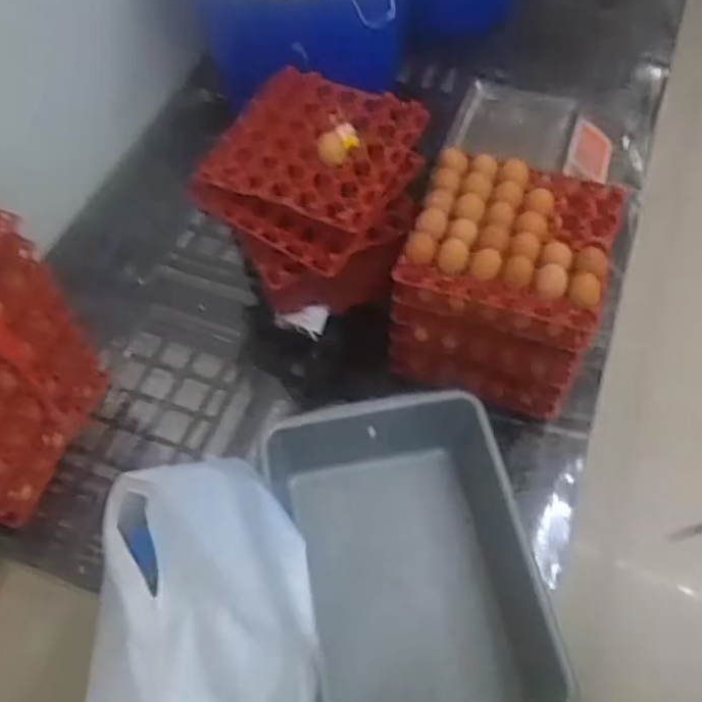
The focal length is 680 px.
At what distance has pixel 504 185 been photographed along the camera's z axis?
1038 millimetres

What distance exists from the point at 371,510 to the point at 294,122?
663 mm

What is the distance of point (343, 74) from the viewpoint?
1.48 metres

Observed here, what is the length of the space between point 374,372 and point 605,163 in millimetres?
686

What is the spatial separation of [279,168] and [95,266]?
17.76 inches

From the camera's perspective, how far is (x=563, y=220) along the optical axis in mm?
1071

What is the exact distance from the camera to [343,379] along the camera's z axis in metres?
1.36

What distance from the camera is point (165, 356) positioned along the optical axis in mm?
1403

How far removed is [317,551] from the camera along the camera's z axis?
1066mm

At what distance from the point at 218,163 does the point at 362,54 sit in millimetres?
517

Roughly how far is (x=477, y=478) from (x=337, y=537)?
253 mm

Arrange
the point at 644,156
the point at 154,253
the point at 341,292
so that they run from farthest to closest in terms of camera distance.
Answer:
the point at 644,156, the point at 154,253, the point at 341,292

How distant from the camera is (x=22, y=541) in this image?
106.3 cm

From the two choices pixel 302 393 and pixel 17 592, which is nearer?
pixel 17 592

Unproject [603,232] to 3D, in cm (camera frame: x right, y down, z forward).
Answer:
(38.4, -18.1, 103.5)

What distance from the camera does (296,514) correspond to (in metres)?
1.07

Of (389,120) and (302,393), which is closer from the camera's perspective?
(389,120)

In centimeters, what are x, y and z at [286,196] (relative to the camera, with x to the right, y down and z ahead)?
(-10.1, -24.1, 106.1)

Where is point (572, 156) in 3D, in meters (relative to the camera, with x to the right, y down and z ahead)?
(0.466, -0.408, 1.430)

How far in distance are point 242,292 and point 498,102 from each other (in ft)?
2.27

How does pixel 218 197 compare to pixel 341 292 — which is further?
pixel 341 292

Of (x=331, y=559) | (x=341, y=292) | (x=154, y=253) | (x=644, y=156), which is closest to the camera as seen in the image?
(x=331, y=559)

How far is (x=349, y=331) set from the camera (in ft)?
4.30
